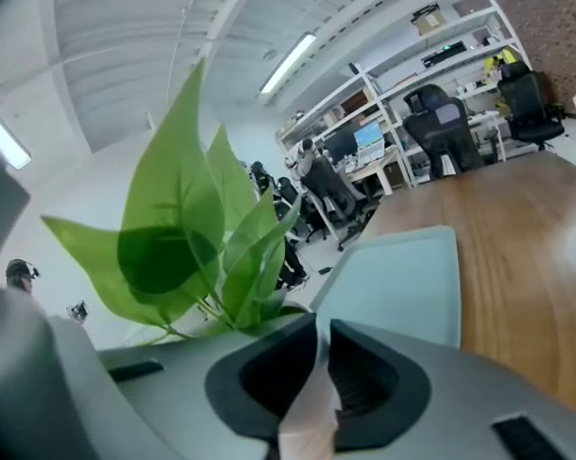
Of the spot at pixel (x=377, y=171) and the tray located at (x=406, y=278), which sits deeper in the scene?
The spot at pixel (x=377, y=171).
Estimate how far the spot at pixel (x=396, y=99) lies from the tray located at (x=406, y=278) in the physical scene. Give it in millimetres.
3128 millimetres.
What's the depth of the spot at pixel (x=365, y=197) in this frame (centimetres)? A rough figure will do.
158 centimetres.
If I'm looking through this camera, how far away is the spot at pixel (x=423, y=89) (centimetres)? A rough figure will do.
72 centimetres.
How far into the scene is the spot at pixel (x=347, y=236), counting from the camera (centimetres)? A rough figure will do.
206 centimetres.
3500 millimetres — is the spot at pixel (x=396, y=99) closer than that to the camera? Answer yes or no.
Yes.
